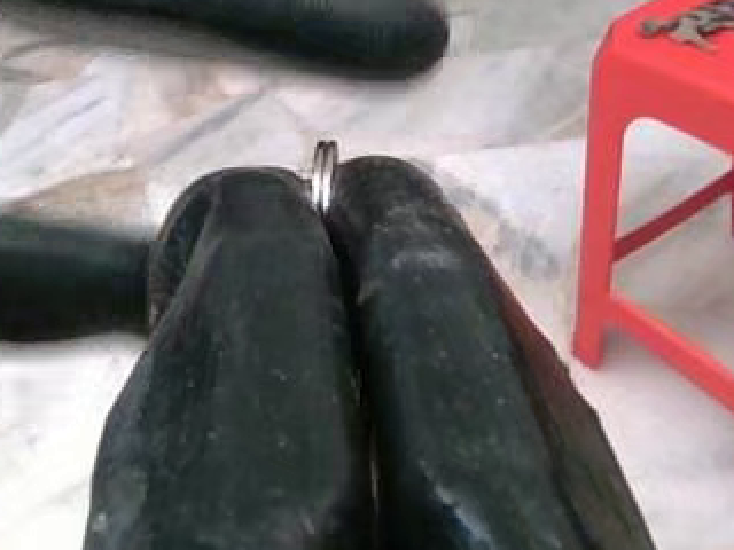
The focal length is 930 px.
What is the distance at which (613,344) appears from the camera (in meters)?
1.18

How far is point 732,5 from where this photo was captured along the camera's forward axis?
2.851 feet

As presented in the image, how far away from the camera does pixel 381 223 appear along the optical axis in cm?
7.9

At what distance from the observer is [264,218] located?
0.08 metres

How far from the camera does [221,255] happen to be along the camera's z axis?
0.07 m

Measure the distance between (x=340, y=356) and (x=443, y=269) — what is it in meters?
0.01

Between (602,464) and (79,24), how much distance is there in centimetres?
8.3

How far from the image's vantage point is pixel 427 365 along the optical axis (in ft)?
0.21

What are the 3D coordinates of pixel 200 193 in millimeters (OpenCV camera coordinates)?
(-16, -8, 87)

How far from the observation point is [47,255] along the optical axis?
0.458 ft

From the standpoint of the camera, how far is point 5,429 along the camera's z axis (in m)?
1.15

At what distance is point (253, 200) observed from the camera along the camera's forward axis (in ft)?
0.26

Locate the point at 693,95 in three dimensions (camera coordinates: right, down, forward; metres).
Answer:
(0.283, -0.157, 0.808)

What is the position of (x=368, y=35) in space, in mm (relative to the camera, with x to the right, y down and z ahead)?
(0, -30, 114)

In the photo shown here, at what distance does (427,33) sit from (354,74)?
0.01 m
